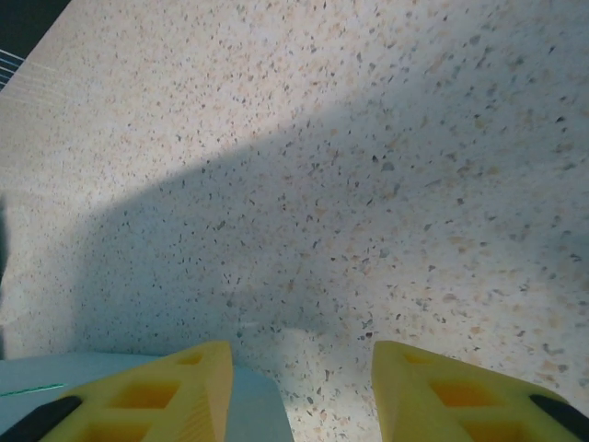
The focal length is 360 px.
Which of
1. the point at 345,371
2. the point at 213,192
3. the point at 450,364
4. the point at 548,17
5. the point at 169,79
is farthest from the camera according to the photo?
the point at 169,79

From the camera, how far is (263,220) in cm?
18.7

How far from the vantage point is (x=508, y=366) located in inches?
4.60

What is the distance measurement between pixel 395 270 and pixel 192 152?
14.9cm

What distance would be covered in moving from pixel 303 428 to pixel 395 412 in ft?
0.343

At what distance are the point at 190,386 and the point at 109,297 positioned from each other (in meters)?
0.245

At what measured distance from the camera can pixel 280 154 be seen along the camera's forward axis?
184 mm

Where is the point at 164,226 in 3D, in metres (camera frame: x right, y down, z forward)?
(-0.088, 0.002, 0.240)

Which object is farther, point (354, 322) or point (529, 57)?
point (354, 322)

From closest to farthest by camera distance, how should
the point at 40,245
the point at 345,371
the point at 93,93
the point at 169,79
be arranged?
the point at 345,371 → the point at 169,79 → the point at 93,93 → the point at 40,245

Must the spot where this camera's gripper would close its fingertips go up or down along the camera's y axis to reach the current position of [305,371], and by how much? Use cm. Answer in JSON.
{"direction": "down", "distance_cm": 3.2}

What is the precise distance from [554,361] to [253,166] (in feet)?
0.498

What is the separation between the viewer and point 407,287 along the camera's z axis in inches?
5.48

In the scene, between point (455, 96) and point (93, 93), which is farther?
point (93, 93)

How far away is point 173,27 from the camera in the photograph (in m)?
0.254

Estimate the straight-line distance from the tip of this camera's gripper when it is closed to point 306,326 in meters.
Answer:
0.073

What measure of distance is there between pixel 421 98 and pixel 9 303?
490mm

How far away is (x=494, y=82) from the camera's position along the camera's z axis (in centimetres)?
12.6

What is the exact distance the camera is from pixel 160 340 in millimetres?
232

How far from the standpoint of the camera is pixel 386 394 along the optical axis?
8.0cm

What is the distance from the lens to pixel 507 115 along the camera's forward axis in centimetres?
12.3

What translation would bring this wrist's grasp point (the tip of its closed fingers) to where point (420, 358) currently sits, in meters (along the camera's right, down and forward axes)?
(0.026, -0.005, -0.015)

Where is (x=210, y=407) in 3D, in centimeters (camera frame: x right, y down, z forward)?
(-1.8, 3.8, 7.4)

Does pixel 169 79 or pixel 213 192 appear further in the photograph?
pixel 169 79

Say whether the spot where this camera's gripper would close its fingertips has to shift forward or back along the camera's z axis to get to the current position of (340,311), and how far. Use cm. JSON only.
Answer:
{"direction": "forward", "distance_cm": 6.2}

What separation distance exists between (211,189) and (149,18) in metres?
0.164

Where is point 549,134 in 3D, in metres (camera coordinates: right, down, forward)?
(0.082, -0.029, 0.115)
